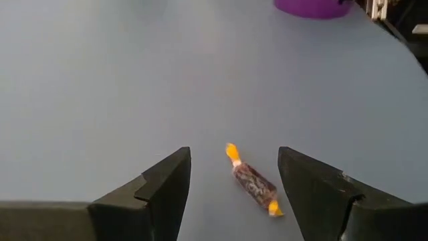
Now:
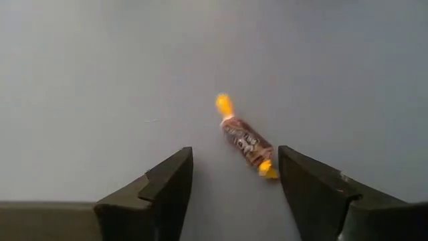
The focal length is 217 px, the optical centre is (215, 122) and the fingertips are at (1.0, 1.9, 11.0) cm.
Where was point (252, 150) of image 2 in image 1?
[262, 193]
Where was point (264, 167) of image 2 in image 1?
[272, 208]
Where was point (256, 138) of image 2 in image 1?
[263, 182]
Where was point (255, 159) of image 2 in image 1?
[264, 200]
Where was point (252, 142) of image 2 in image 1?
[261, 186]
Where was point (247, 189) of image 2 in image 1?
[256, 227]
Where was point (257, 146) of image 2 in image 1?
[265, 190]
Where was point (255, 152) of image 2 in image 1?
[264, 195]
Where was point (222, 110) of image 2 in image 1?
[231, 156]
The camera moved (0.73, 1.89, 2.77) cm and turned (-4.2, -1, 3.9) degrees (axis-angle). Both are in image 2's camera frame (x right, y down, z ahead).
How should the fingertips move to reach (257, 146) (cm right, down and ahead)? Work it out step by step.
Match in image 1: (265, 190)
Lens distortion: small
Corrected for the turn = (265, 190) rotated by (4.2, 1, -3.9) degrees = (272, 170)
Parallax in y = 170 - 146 = 24 px
Pixels from centre = 170 - 122 = 48 px
Depth = (focal length · move down - pixels from centre · move ahead) / parallax = (217 · 1.89 - 48 · 2.77) / 24 = (410.13 - 132.96) / 24 = 277.17 / 24 = 11.5 cm
Right of the camera = (x - centre x) · depth / focal length = (257 - 215) · 11.5 / 217 = 2.2 cm
Down from the camera = (y - centre y) · depth / focal length = (146 - 122) · 11.5 / 217 = 1.3 cm
Offset = (right, down, depth) - fingertips = (2.2, 1.3, 11.5) - (1.0, 1.9, 11.0) = (1.2, -0.6, 0.5) cm
Is that point where the fingertips would close? maybe
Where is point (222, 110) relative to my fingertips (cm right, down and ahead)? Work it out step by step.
Match in image 1: (231, 156)
Lens distortion: small
Corrected for the turn = (231, 156) rotated by (4.2, 1, -3.9) degrees = (236, 139)
Parallax in y = 139 - 110 = 29 px
Pixels from centre = 139 - 122 = 17 px
Depth = (focal length · move down - pixels from centre · move ahead) / parallax = (217 · 1.89 - 17 · 2.77) / 29 = (410.13 - 47.09) / 29 = 363.04 / 29 = 12.5 cm
Right of the camera = (x - centre x) · depth / focal length = (222 - 215) · 12.5 / 217 = 0.4 cm
Down from the camera = (y - centre y) · depth / focal length = (110 - 122) · 12.5 / 217 = -0.7 cm
Offset = (right, down, depth) - fingertips = (0.4, -0.7, 12.5) - (1.0, 1.9, 11.0) = (-0.6, -2.6, 1.5) cm
Is that point where the fingertips would close? no
